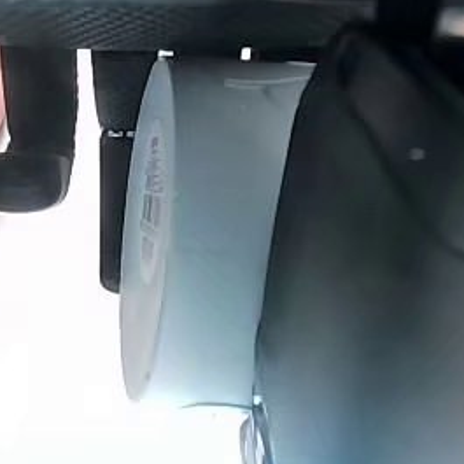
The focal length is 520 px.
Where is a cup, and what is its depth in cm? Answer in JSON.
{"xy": [195, 235], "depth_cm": 7.6}
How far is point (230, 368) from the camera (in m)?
0.078
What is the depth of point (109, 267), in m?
0.149
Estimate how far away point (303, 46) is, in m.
0.095
